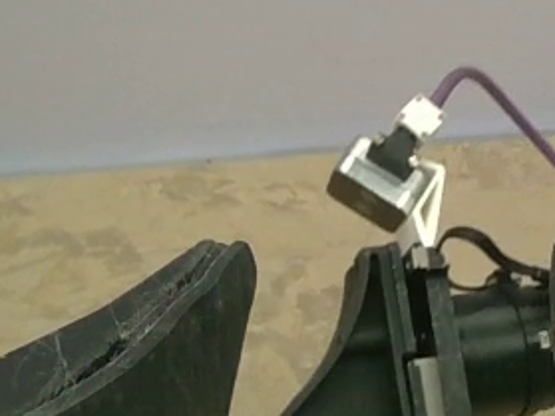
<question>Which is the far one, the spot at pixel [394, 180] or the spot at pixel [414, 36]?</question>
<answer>the spot at pixel [414, 36]</answer>
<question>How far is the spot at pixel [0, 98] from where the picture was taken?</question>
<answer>~711mm</answer>
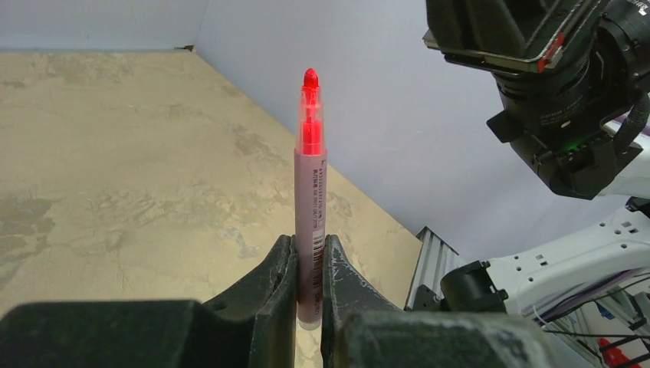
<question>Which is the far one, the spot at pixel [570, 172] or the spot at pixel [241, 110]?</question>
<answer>the spot at pixel [241, 110]</answer>
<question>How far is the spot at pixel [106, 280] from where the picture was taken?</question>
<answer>~333mm</answer>
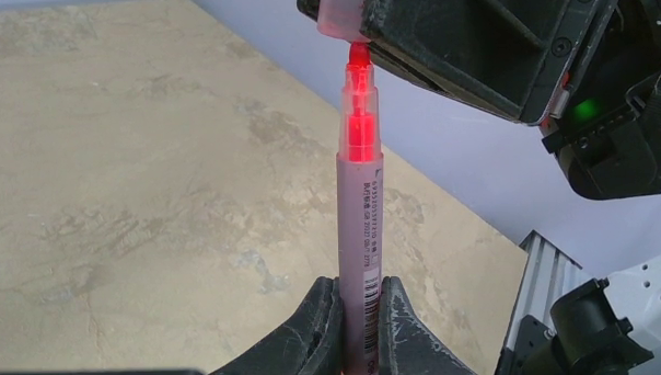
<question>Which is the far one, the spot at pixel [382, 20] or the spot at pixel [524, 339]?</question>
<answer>the spot at pixel [524, 339]</answer>
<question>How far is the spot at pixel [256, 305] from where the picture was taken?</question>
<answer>~444mm</answer>
